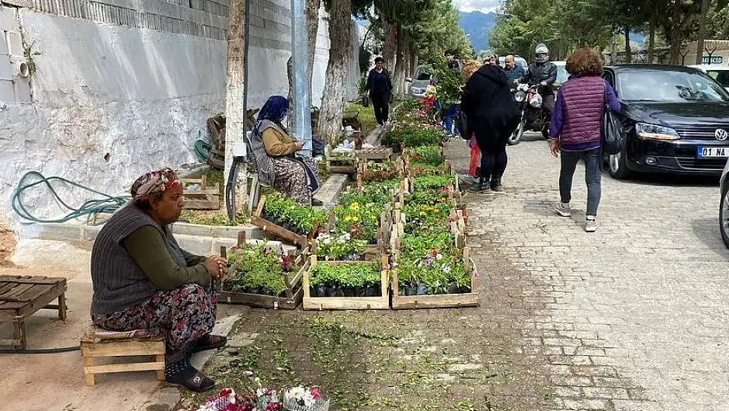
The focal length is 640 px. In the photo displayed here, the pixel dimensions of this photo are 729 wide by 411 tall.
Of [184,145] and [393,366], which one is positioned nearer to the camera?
[393,366]

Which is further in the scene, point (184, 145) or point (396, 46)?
point (396, 46)

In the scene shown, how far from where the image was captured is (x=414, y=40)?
39.7 metres

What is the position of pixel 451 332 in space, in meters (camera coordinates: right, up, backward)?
(0.63, -0.91, -4.60)

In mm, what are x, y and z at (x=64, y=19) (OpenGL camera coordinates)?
(-3172, 1974, -6848)

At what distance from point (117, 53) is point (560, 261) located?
19.0 feet

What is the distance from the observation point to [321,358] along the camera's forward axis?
422 centimetres

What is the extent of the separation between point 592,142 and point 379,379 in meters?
4.12

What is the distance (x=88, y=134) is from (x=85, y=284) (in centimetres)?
228

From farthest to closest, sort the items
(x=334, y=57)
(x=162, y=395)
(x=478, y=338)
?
(x=334, y=57) > (x=478, y=338) > (x=162, y=395)

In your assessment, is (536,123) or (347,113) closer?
(536,123)

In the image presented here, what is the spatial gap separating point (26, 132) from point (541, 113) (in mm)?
10524

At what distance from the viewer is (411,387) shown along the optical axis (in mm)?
3826

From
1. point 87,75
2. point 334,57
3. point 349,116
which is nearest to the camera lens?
point 87,75

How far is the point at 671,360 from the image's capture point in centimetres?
404

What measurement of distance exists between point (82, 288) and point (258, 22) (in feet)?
34.9

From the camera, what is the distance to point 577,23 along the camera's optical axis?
4233cm

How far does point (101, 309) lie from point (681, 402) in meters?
3.36

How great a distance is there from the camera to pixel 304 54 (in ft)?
26.9

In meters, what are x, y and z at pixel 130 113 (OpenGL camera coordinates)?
(-2.97, 1.17, -8.17)

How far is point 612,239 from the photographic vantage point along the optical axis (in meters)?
6.60

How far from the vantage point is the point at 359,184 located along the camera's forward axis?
8.39m

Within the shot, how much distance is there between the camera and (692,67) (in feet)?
36.0
